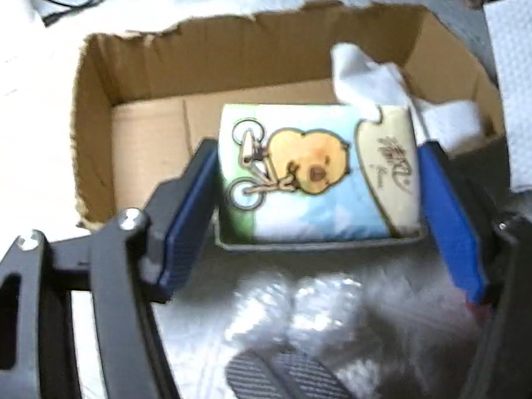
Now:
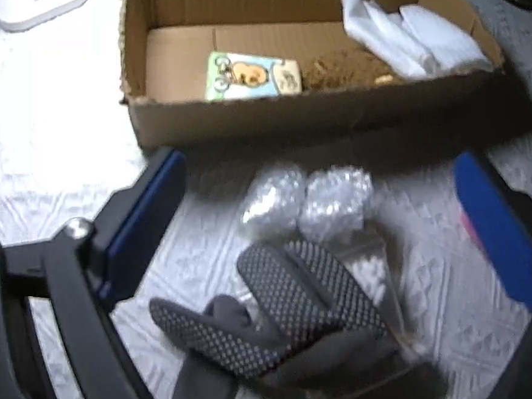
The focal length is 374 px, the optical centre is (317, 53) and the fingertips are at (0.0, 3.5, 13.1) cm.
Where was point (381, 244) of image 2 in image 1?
[377, 345]
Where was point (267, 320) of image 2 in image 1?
out of view
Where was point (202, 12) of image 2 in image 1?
[169, 83]
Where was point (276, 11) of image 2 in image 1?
[252, 75]
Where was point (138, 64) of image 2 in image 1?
[101, 156]
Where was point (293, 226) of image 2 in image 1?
[280, 341]
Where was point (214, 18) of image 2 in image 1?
[183, 88]
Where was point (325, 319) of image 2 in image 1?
out of view
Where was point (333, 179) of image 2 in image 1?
[321, 288]
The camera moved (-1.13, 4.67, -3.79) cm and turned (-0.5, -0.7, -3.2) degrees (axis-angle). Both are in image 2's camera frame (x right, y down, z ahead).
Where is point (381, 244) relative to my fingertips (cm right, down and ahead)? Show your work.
Match in image 1: (377, 345)
Lens distortion: too large to triangulate
Estimated depth: about 19.1 cm
Right of the camera: about 3.7 cm
Down from the camera: about 11.0 cm
Offset = (right, down, depth) - fingertips = (3.7, 11.0, 19.1) - (0.0, 3.5, 13.1) = (3.7, 7.5, 6.0) cm
Is that point where the fingertips would close? no
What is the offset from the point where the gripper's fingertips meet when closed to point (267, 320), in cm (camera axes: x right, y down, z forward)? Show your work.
Match in image 1: out of view, so can't triangulate
Estimated depth: about 13.8 cm
Right of the camera: about -2.2 cm
Down from the camera: about 12.3 cm
Offset = (right, down, depth) - fingertips = (-2.2, 12.3, 13.8) - (0.0, 3.5, 13.1) = (-2.2, 8.8, 0.7) cm
Is that point where the fingertips would close? no
